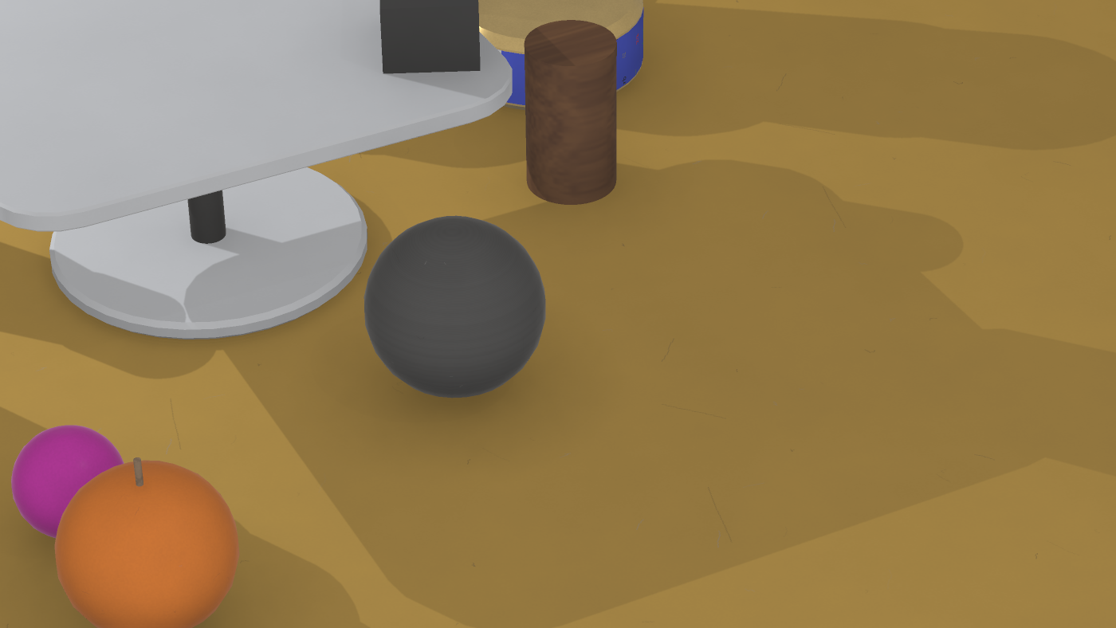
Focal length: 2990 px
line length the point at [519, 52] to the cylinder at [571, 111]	3.0 inches
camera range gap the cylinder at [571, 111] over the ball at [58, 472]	6.8 inches
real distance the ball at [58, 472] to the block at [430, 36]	8.6 inches
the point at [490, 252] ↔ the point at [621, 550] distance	4.8 inches
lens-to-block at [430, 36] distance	43.8 inches
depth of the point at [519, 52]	49.6 inches
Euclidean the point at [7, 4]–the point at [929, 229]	14.8 inches
